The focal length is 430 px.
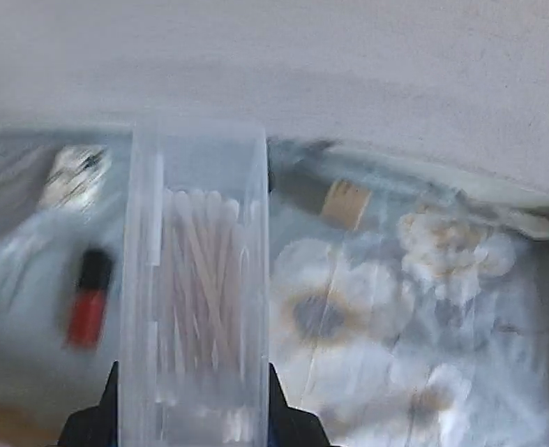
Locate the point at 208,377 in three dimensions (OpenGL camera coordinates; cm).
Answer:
(-1.4, -3.5, -9.2)

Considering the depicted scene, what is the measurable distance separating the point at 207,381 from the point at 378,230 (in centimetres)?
28.4

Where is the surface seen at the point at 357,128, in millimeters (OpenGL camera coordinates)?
(69, 77, -341)

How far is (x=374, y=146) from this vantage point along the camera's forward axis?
354 mm

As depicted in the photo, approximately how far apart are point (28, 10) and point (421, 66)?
290 millimetres

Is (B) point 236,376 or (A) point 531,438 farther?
(A) point 531,438

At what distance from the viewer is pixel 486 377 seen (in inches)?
11.32

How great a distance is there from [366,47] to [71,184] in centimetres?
29.8

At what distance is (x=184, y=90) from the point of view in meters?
0.349

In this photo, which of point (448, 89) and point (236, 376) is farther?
point (448, 89)

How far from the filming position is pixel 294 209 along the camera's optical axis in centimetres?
36.0

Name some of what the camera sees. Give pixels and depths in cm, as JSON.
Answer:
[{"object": "cloth", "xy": [434, 337], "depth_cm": 30.2}]

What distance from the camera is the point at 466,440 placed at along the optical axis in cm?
26.5

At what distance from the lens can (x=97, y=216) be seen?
0.388 m

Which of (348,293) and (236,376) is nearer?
(236,376)

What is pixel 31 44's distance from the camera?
0.959 feet

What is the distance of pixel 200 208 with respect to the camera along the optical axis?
0.106m

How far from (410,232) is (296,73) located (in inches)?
6.27
